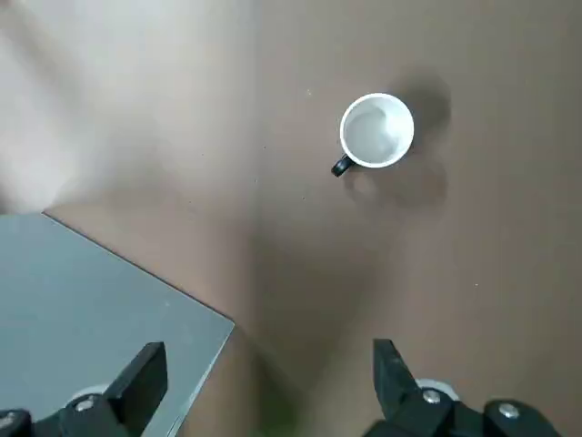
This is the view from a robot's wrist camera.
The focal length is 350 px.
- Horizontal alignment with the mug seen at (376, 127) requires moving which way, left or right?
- right
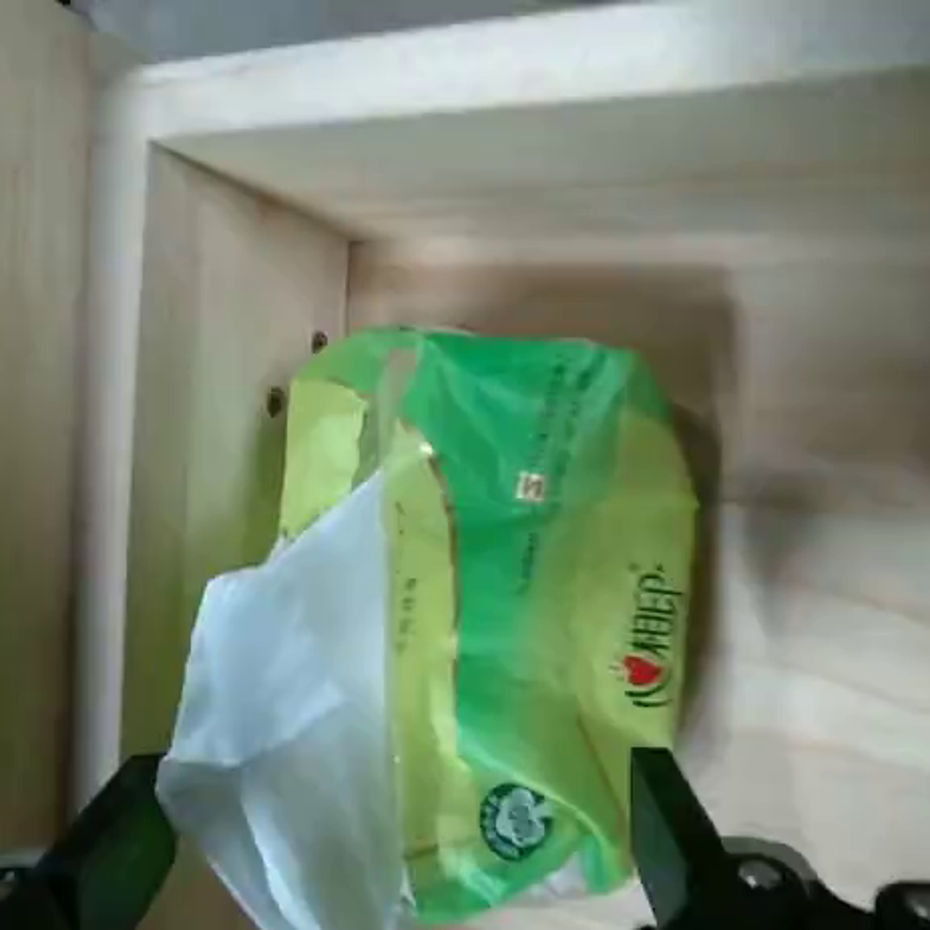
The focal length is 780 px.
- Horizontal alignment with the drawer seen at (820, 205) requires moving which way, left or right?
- right
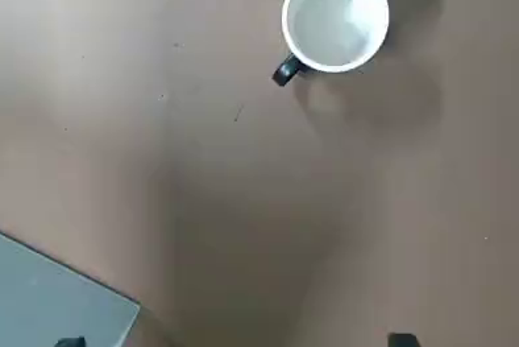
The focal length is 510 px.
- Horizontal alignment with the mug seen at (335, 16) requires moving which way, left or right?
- right
